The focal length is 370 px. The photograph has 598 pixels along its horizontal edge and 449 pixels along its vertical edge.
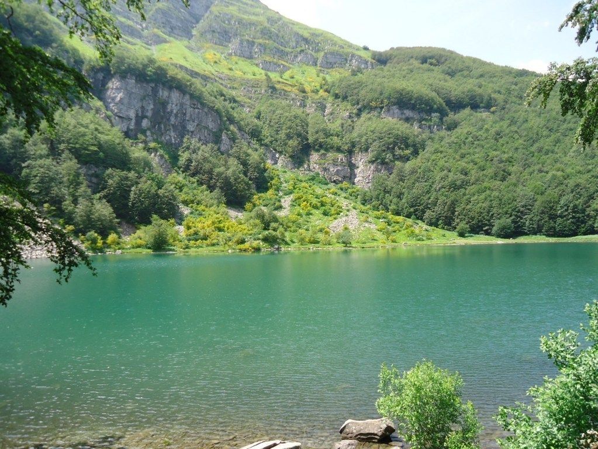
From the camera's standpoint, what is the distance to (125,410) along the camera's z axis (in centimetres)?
1627

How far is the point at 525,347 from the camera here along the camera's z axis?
23.5 m

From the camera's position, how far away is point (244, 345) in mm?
25469

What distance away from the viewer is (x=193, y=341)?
26469mm

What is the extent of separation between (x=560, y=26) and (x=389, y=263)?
62.9 m

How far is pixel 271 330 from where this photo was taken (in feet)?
96.0

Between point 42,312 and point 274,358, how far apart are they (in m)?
25.8

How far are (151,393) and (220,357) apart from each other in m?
5.59

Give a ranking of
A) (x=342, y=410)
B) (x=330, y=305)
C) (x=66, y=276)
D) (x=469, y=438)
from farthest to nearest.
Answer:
(x=330, y=305), (x=342, y=410), (x=66, y=276), (x=469, y=438)

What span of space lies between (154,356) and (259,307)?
14500 mm

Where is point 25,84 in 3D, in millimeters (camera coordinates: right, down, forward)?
(-7057, -3612, 9625)

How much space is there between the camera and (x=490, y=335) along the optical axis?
2619 cm

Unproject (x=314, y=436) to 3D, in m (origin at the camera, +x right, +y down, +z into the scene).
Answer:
(0.57, 7.89, 13.90)

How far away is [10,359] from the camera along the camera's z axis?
2283 centimetres

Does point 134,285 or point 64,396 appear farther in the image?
point 134,285

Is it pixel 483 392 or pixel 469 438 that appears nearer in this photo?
pixel 469 438

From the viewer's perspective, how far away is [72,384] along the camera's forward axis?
62.3 ft

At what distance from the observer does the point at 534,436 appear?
25.1 ft

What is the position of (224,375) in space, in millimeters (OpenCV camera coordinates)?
(-4008, 8157, 20141)

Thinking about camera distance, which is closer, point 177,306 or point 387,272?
point 177,306

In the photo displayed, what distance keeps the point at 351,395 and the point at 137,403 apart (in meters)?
9.73

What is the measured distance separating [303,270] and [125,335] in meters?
38.2

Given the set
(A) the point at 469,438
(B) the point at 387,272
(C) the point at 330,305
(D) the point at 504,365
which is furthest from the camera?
(B) the point at 387,272
